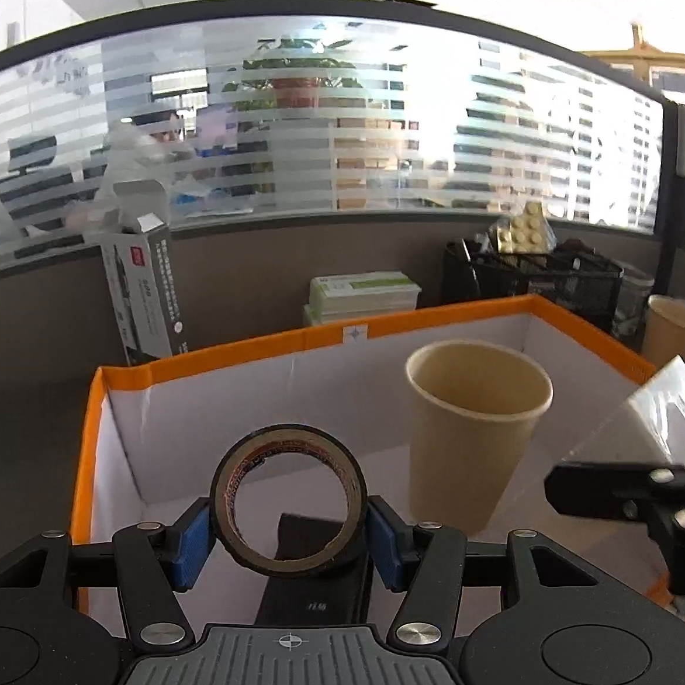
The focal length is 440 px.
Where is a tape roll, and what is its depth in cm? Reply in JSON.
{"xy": [279, 439], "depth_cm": 14.8}
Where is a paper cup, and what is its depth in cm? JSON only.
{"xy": [477, 396], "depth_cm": 22.8}
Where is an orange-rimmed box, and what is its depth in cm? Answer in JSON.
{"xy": [159, 425], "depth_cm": 23.3}
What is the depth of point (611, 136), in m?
0.350
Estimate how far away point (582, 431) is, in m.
0.239
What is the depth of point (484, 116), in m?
0.337
